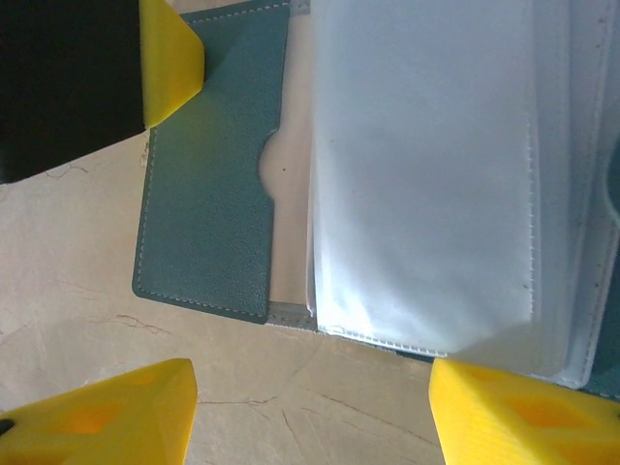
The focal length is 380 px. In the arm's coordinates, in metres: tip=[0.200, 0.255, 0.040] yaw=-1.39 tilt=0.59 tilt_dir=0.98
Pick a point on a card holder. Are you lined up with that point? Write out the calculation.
Card holder: pixel (208, 194)
Going straight down, the gripper lands at: (353, 338)
Gap right in the image ≈ -0.055 m
Gap up in the image ≈ 0.048 m
Image right, in the arm's axes = (cos(yaw), sin(yaw)) = (cos(-1.39), sin(-1.39)) = (0.180, -0.984)
Image up, in the arm's axes = (-sin(yaw), cos(yaw)) = (0.984, 0.180)
Move = gap right × image right + gap up × image up = -0.055 × (0.180, -0.984) + 0.048 × (0.984, 0.180) = (0.037, 0.063) m
Goal = tip + move = (0.200, 0.255) + (0.037, 0.063) = (0.237, 0.318) m
Length of the move = √(0.037² + 0.063²) = 0.073 m
Lined up (within 0.02 m)? 0.073 ≥ 0.02, so no
